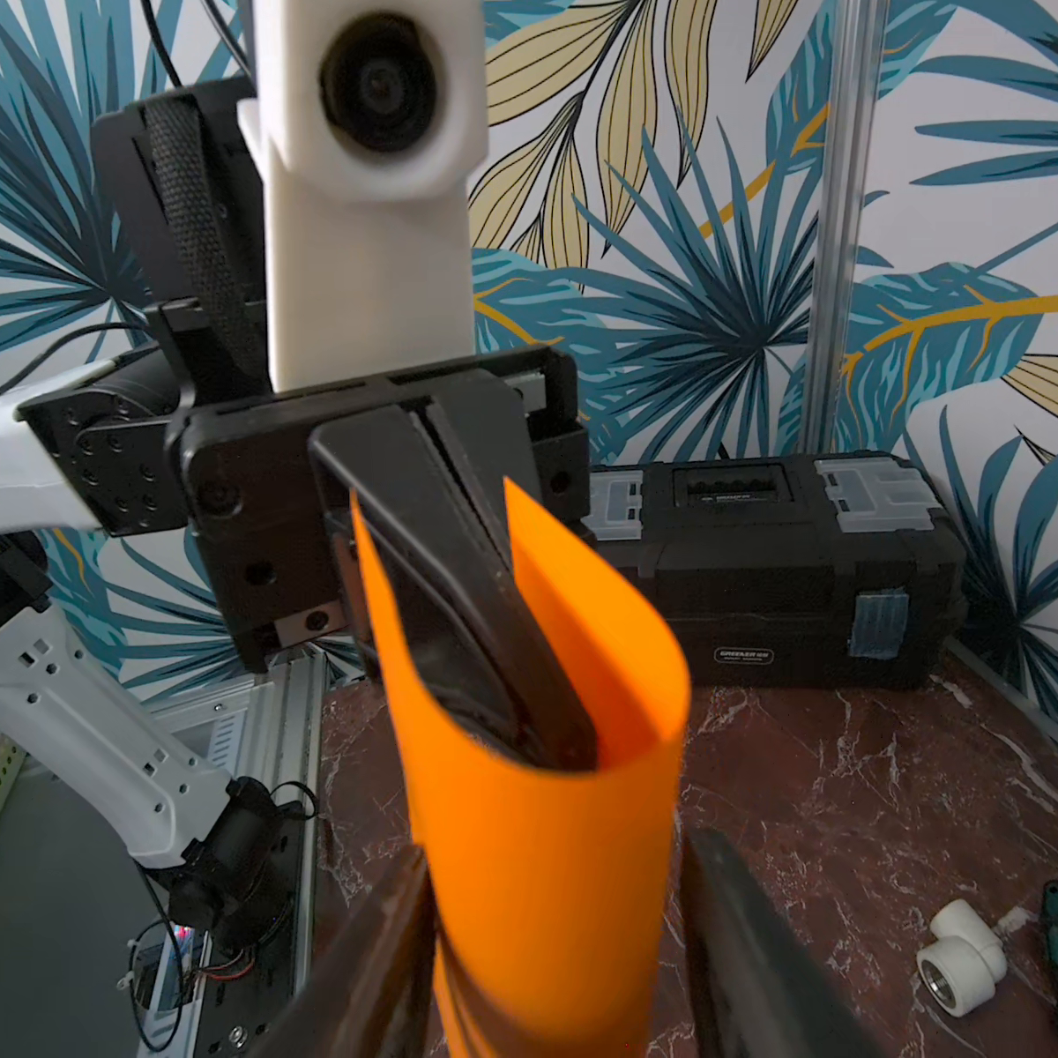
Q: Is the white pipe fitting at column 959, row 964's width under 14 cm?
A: yes
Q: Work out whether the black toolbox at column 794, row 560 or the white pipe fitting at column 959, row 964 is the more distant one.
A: the black toolbox
